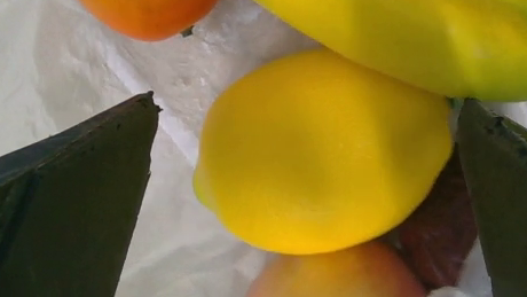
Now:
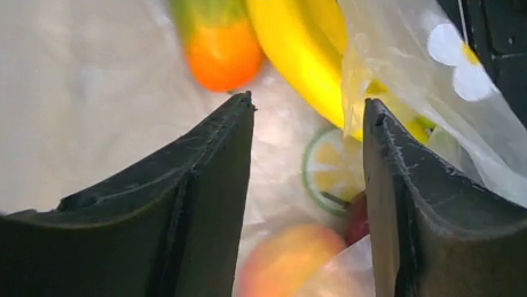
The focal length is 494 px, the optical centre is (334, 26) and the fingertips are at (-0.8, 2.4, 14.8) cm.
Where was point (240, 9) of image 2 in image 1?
out of view
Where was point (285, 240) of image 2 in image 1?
[300, 282]
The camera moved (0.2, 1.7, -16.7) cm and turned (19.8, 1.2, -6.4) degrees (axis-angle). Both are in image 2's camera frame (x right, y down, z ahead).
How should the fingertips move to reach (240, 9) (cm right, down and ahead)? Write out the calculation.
Same point in image 1: out of view, so can't triangulate
Depth ~ 31.9 cm
Right of the camera = (x - centre x) * depth / focal length = (240 - 334) * 31.9 / 494 = -6.1 cm
Down from the camera = (y - centre y) * depth / focal length = (9 - 26) * 31.9 / 494 = -1.1 cm
Offset = (right, down, depth) - fingertips = (-6.1, -1.1, 31.9) - (-0.8, 2.4, 14.8) = (-5.3, -3.5, 17.1) cm
Between the fingers? no
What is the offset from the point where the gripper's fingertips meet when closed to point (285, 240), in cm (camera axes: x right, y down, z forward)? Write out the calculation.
Same point in image 1: (300, 282)
Lens distortion: small
With the camera's turn undone = (300, 282) rotated by (-19.8, -1.2, 6.4) degrees = (229, 551)
Disparity in y = 551 - 240 = 311 px
Pixels from centre = 551 - 26 = 525 px
Depth = (focal length * move down - pixels from centre * move ahead) / disparity = (494 * 1.7 - 525 * (-16.7)) / 311 = (839.8 - (-8767.5)) / 311 = 9607.3 / 311 = 30.9 cm
Right of the camera = (x - centre x) * depth / focal length = (285 - 334) * 30.9 / 494 = -3.1 cm
Down from the camera = (y - centre y) * depth / focal length = (240 - 26) * 30.9 / 494 = 13.4 cm
Offset = (right, down, depth) - fingertips = (-3.1, 13.4, 30.9) - (-0.8, 2.4, 14.8) = (-2.3, 11.0, 16.1) cm
Between the fingers? no
